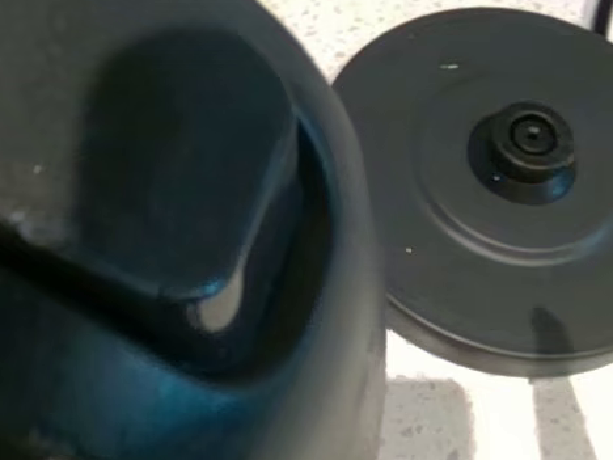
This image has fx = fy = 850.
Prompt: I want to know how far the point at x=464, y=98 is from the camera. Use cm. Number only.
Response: 29.3

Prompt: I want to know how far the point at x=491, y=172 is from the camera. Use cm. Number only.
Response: 27.6

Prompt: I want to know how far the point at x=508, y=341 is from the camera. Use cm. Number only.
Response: 25.7

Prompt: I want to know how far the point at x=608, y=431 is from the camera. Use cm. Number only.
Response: 26.1

